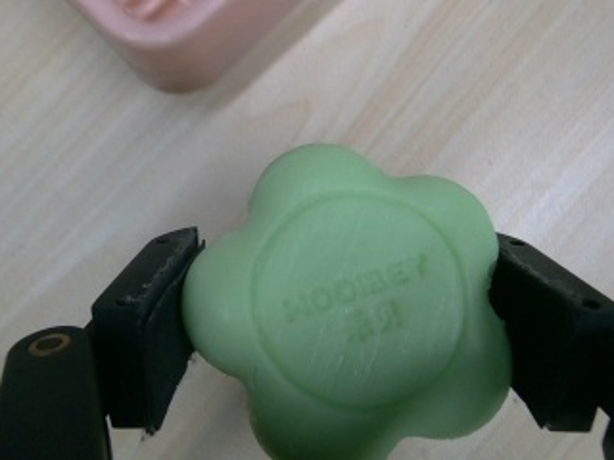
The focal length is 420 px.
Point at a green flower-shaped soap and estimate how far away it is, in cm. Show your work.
Position in the image: (338, 311)
Endpoints: (185, 320), (488, 285)
Size in the image = √((488 - 185)² + (320 - 285)²) = 305 px
Real size ≈ 5.7 cm
Depth = focal length · real size / size in the image = 420 · 5.7 / 305 = 7.8 cm
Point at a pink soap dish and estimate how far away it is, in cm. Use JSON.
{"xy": [179, 39], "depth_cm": 12.4}
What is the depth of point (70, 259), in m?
0.15
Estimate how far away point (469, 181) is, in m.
0.15
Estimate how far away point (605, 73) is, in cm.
15.6
